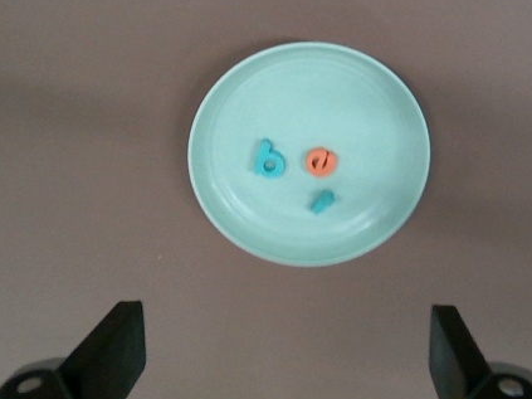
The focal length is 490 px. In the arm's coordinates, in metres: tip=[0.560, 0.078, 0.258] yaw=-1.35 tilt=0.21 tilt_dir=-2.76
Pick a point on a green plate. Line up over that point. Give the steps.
Green plate: pixel (359, 111)
Going straight down, the gripper lands at: (296, 112)
Error right in the picture: about 0.051 m
Error up in the picture: about 0.001 m
Picture right, in the arm's axes = (cos(yaw), sin(yaw)) = (cos(-1.35), sin(-1.35)) = (0.219, -0.976)
Picture up, in the arm's axes = (-sin(yaw), cos(yaw)) = (0.976, 0.219)
Move = error right * picture right + error up * picture up = 0.051 * (0.219, -0.976) + 0.001 * (0.976, 0.219) = (0.012, -0.050) m
New position = tip + move = (0.560, 0.078) + (0.012, -0.050) = (0.572, 0.028) m
Distance to move = sqrt(0.012^2 + (-0.050)^2) = 0.051 m
Lined up before the move (within 0.02 m)? 0.051 >= 0.02, so no
